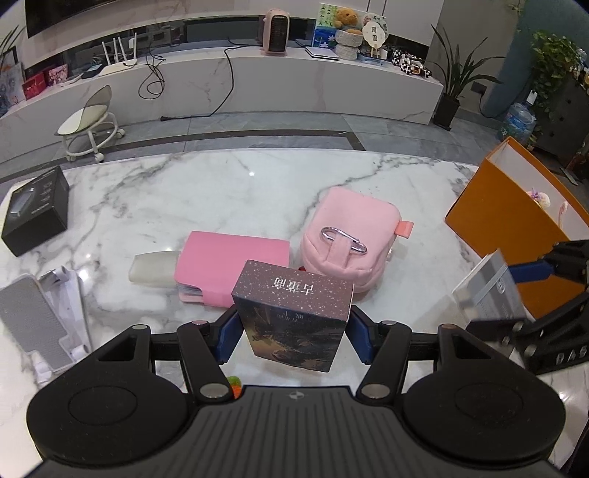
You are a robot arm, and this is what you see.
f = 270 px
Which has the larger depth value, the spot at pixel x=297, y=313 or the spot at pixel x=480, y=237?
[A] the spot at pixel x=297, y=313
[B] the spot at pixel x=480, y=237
B
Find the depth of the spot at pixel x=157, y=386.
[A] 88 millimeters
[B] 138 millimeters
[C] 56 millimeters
C
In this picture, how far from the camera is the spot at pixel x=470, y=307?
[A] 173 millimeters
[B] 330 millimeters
A
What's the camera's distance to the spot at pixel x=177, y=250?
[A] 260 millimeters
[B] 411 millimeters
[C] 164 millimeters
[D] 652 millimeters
A
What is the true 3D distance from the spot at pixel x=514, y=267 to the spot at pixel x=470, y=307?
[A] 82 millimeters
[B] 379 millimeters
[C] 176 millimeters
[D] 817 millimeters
A
